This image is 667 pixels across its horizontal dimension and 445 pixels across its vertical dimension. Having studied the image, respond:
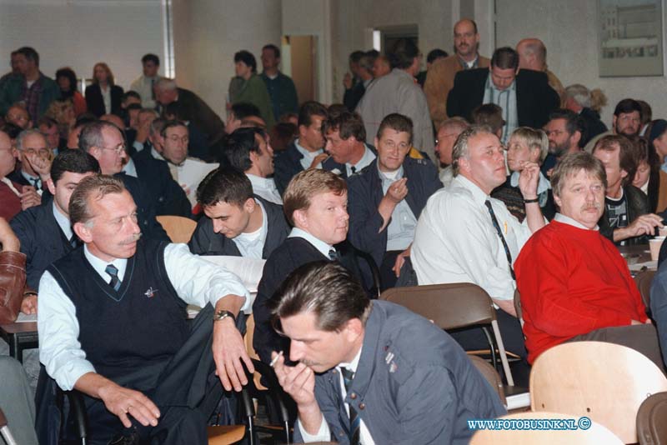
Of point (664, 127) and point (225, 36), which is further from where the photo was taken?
point (225, 36)

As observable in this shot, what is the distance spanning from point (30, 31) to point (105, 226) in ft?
38.2

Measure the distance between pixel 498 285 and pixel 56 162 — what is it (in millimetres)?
2127

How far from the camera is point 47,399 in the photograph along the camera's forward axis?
3066 millimetres

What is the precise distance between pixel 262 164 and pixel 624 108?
10.7 feet

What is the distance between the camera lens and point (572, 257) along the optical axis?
3.58m

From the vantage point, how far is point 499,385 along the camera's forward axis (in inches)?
108

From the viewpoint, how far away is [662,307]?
2.79m

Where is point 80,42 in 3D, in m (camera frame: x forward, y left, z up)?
(13.93, 3.93, 2.79)

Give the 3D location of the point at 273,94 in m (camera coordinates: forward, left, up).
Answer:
(10.98, 0.74, 1.56)

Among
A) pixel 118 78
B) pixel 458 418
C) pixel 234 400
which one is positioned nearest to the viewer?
pixel 458 418

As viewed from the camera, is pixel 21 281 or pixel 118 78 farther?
pixel 118 78

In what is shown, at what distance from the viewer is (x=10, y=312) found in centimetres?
356

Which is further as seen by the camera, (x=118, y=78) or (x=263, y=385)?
(x=118, y=78)

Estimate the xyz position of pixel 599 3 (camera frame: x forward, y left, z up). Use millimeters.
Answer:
(9156, -2708, 2232)

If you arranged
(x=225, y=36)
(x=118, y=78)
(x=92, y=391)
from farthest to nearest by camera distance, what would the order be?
(x=118, y=78), (x=225, y=36), (x=92, y=391)

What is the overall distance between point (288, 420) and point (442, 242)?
149 centimetres

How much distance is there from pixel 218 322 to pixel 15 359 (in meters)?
0.83

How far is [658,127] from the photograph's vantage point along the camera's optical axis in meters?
7.21

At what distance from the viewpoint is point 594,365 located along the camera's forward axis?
2.65 m

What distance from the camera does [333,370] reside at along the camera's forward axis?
2.38m

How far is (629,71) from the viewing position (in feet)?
28.9

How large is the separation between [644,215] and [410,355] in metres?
3.15
